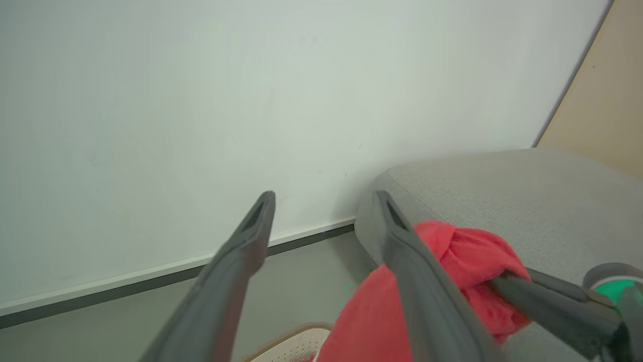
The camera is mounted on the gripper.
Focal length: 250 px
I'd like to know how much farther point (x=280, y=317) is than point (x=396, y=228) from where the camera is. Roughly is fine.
49 cm
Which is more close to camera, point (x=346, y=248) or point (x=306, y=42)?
point (x=306, y=42)
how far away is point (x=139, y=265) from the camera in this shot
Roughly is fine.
55 cm
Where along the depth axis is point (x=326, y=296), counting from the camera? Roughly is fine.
65 cm
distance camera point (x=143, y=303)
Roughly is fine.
56 cm
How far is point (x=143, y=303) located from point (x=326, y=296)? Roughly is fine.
44 cm
